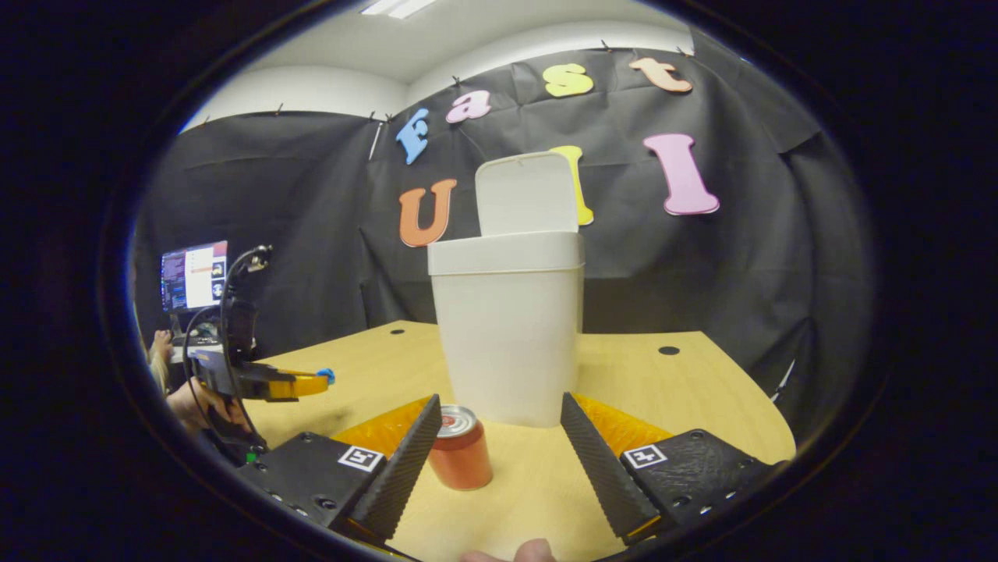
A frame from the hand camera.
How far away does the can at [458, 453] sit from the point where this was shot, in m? Maybe 0.172 m.
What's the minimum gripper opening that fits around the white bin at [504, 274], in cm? It's about 19.0 cm across.
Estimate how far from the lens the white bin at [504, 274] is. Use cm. Looks like 28.1 cm.
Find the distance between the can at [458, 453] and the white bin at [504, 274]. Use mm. Approximately 217 mm.
